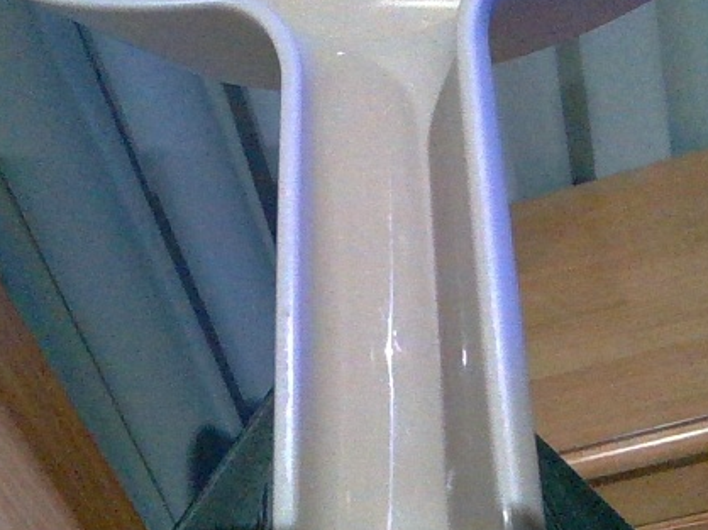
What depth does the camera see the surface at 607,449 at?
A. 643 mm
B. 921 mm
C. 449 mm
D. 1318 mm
C
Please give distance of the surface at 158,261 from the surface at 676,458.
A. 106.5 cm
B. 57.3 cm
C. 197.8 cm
B
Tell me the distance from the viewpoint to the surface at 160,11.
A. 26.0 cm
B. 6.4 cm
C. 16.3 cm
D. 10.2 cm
D
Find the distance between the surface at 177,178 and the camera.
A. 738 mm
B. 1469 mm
A
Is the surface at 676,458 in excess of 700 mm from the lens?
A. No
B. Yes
A
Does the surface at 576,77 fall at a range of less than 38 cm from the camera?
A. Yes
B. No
B
